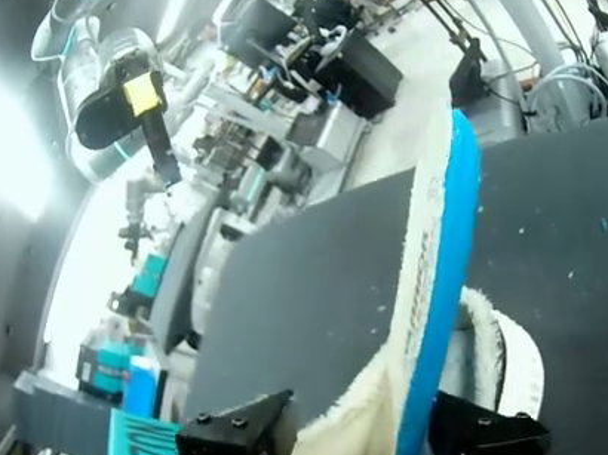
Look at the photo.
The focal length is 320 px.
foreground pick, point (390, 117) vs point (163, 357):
Point (163, 357).
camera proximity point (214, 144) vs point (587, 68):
Point (587, 68).
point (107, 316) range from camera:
428.6 cm.
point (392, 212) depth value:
27.2 cm.
